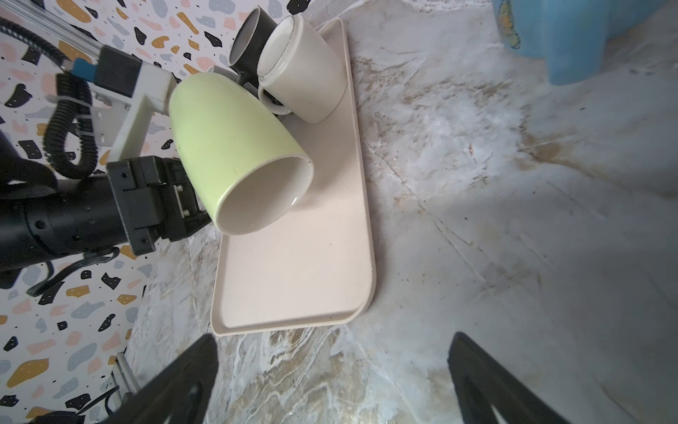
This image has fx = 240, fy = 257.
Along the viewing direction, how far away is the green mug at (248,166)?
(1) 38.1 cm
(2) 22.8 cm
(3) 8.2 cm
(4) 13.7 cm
(4)
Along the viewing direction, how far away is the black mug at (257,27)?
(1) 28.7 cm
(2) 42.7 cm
(1)
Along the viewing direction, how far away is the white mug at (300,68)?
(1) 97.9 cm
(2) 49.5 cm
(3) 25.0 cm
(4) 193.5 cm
(3)
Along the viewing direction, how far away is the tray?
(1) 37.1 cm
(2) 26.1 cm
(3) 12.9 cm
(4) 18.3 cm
(2)
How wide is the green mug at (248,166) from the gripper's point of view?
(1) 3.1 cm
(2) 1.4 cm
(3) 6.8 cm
(3)
